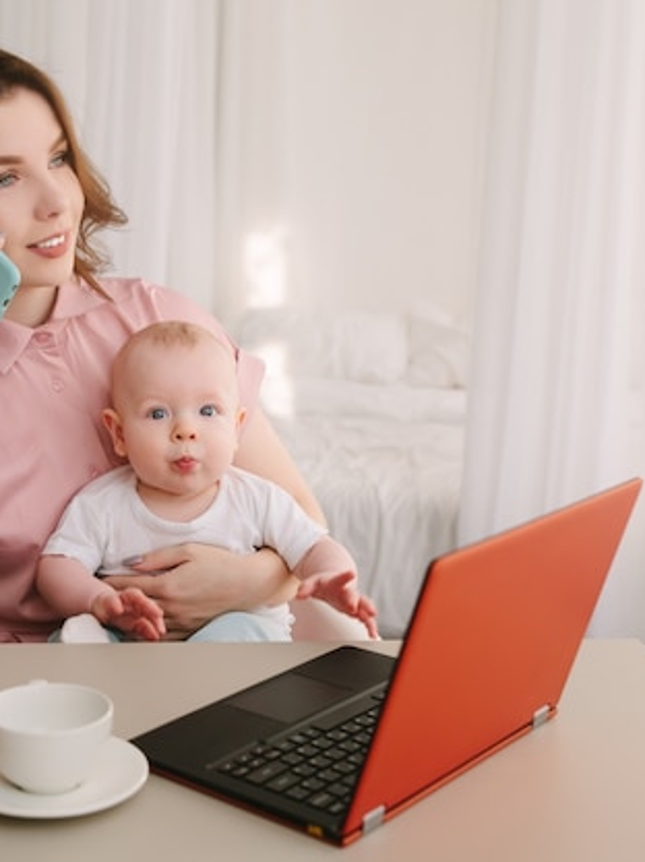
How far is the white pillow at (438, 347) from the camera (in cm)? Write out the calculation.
Opposite edges: (435, 308), (435, 387)
True size ≈ 26.3 cm
Size in the image = 387 - 308 = 79 px
Focal length ≈ 1290 px
Distance = focal length * true size / size in the image = 1290 * 26.3 / 79 = 429.5 cm
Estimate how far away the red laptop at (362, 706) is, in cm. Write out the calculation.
Opposite edges: (150, 770), (640, 479)
True size ≈ 41.3 cm
Size in the image = sqrt((640 - 150)^2 + (770 - 479)^2) = 570 px
Distance = focal length * true size / size in the image = 1290 * 41.3 / 570 = 93.5 cm
